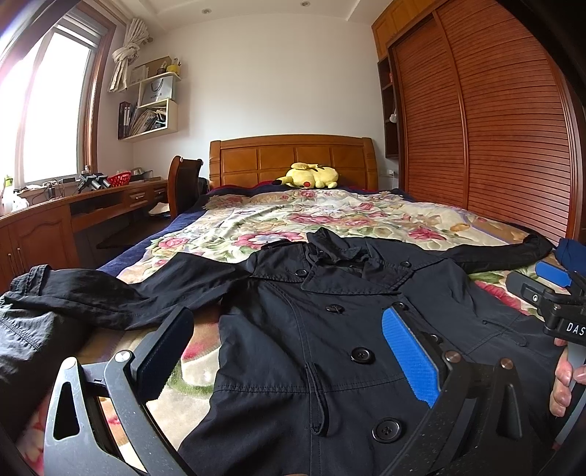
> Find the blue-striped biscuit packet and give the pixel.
not visible
> Tell me the distance from the viewpoint to the surface at (241, 123). Give it in cm. Round it.
170
